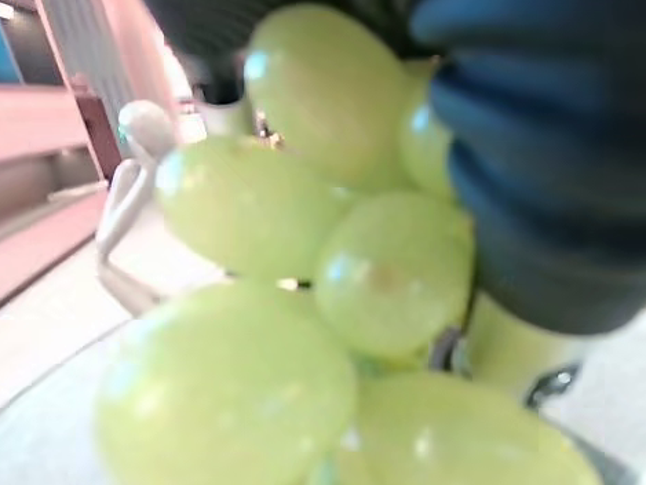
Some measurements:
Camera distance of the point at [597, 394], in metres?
0.244
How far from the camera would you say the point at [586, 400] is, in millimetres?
242
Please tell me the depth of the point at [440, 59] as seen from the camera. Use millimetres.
72
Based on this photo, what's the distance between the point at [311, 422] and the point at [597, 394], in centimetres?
24.6
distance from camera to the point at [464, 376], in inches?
3.3
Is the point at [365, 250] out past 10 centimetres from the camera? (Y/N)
N
